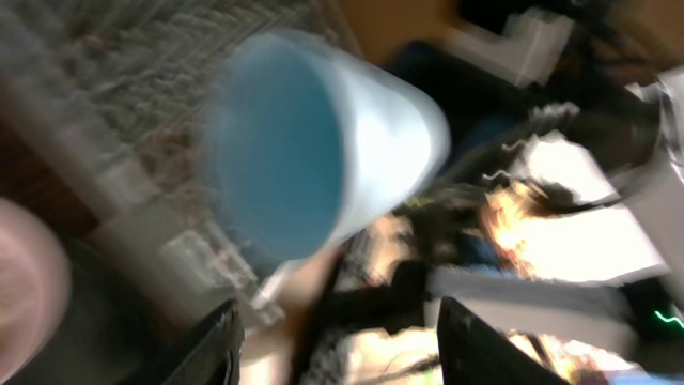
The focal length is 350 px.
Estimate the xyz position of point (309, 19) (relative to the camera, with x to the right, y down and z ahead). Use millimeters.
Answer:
(-59, -312, 621)

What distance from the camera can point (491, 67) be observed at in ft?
0.656

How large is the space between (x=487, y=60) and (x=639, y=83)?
12.7 centimetres

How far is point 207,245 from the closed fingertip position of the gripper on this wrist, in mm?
230

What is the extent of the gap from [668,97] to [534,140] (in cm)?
13.8

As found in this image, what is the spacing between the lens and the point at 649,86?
23.9 centimetres

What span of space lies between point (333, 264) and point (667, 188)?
0.411 meters

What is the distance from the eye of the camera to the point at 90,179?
29.0cm

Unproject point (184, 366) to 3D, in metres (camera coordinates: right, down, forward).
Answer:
(-0.028, 0.031, 0.062)

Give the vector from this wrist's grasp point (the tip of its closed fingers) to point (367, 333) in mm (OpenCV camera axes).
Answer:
(38, 175, 423)

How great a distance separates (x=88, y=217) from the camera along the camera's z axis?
0.290 m

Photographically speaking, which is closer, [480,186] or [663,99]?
[480,186]

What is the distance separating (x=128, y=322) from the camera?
0.292 metres

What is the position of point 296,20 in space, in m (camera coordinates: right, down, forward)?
(-0.080, -0.302, 0.605)

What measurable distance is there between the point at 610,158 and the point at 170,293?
39.2cm

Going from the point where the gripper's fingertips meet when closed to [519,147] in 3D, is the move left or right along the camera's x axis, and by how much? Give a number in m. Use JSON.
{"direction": "right", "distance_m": 0.095}

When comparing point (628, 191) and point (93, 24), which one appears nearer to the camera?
point (628, 191)

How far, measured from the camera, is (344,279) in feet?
1.745

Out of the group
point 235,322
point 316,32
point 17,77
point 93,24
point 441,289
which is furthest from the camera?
point 316,32

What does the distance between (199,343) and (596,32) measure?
291 mm

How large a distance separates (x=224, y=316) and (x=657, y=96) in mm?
307

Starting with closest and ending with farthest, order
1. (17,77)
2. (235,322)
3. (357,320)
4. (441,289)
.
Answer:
1. (235,322)
2. (17,77)
3. (441,289)
4. (357,320)

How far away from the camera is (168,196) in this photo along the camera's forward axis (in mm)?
282

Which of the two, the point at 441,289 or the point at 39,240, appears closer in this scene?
the point at 39,240

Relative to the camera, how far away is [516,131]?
18.0 cm

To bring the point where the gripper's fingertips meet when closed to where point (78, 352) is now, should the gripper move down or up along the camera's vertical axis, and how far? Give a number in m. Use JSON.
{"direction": "down", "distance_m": 0.087}

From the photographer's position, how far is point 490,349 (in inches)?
2.56
